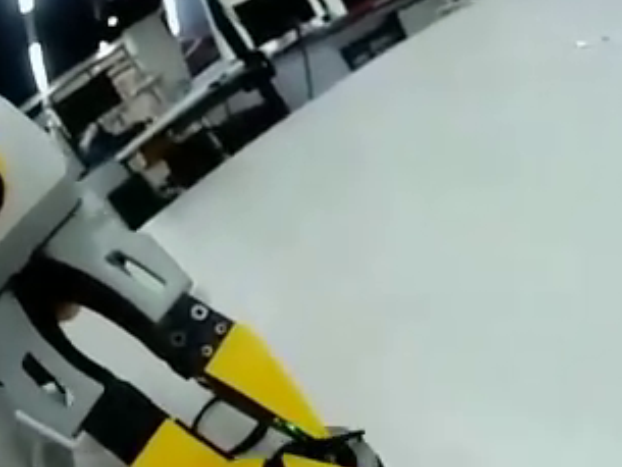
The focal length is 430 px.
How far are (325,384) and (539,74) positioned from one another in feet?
1.202

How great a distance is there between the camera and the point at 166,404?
9.43 inches

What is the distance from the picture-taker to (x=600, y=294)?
0.151 meters

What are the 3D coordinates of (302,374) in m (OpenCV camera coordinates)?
(-0.003, 0.070, 0.208)

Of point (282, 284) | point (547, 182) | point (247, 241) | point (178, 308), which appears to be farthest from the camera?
point (247, 241)

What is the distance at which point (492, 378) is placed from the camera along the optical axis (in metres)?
0.151

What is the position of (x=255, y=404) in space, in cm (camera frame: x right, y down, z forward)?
(-1.7, 5.7, 13.4)

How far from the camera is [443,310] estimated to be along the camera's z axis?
0.643 ft

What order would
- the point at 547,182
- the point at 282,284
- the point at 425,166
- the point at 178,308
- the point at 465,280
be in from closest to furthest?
1. the point at 178,308
2. the point at 465,280
3. the point at 547,182
4. the point at 282,284
5. the point at 425,166

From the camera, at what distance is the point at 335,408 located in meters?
0.179

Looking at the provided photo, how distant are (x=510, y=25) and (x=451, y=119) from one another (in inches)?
14.69

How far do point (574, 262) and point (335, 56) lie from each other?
1.963 metres

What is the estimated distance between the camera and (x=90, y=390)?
121 millimetres

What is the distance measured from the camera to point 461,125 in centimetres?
36.4

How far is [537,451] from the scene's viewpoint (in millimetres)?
116

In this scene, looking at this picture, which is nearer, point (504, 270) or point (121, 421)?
point (121, 421)

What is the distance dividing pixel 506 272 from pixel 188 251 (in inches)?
13.29

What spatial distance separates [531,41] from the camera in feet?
1.556

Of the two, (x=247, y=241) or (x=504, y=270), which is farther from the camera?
(x=247, y=241)

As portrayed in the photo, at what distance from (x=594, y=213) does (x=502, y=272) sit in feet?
0.201

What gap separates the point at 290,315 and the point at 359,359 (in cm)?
7.1

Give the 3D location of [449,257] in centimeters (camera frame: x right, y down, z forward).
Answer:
(7.5, 1.3, 22.6)

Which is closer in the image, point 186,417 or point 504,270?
point 504,270
